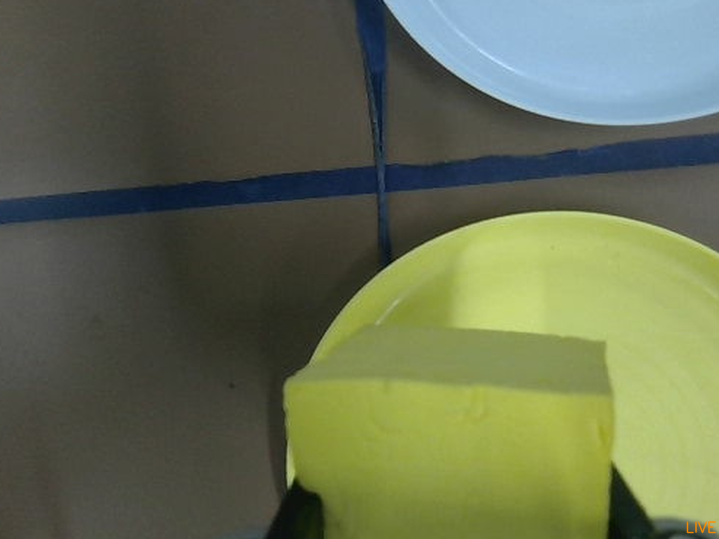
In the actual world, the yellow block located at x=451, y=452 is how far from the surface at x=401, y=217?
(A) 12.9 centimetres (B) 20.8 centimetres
(A)
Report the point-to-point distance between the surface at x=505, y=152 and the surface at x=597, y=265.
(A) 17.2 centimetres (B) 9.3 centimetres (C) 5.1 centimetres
(C)
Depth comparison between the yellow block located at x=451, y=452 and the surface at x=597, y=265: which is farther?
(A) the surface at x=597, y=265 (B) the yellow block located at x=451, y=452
(A)
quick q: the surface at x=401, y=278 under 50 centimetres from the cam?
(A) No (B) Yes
(B)
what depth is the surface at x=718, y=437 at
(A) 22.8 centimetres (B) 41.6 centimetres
(A)
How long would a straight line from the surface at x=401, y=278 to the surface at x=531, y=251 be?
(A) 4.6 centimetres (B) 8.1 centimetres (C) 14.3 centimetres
(A)
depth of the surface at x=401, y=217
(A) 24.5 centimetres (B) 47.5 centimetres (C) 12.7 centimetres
(A)
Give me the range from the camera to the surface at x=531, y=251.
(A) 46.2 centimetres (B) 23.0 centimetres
(B)
